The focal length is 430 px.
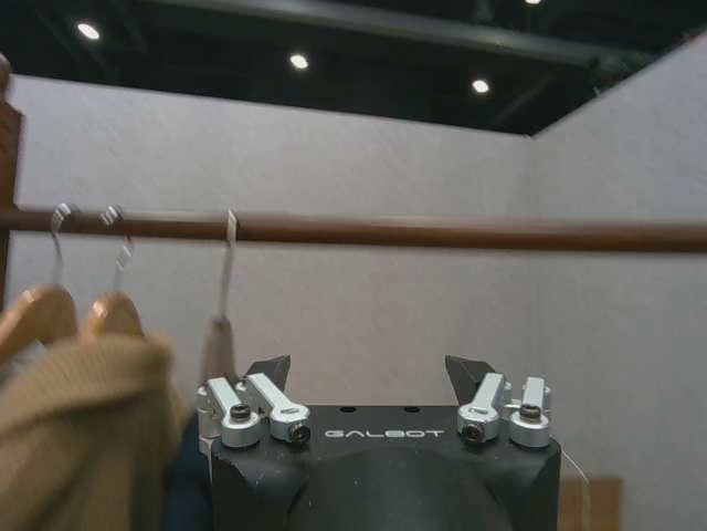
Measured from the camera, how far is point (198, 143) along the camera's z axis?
6.124 ft

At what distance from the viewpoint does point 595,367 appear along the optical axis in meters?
1.651

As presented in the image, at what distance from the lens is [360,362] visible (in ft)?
6.331

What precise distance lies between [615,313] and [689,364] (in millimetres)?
311

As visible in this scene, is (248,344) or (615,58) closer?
(248,344)

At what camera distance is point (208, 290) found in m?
1.844

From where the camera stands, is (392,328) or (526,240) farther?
(392,328)

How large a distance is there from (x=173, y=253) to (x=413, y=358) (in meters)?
1.145

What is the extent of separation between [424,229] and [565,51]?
3989 mm

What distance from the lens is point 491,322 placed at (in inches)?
79.78

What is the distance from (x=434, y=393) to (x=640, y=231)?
5.895ft

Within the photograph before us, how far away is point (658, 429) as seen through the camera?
4.520ft

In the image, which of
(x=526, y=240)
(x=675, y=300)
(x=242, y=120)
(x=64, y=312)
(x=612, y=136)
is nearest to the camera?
(x=526, y=240)

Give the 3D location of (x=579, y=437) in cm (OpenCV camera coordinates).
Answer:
(92.1, 67.2, 171.3)

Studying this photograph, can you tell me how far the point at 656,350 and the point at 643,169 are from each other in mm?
615

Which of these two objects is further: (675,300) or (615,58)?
(615,58)

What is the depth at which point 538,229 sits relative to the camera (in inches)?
11.82

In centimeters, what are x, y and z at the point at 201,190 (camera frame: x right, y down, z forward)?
(-63.3, -33.6, 186.2)

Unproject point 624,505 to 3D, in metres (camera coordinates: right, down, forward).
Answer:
(0.955, 0.816, 1.486)

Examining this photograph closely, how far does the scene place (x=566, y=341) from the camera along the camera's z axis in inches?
71.52

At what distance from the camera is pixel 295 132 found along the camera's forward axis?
1.939 m

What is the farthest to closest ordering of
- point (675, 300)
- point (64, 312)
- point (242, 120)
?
point (242, 120) > point (675, 300) > point (64, 312)

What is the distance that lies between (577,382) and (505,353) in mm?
347
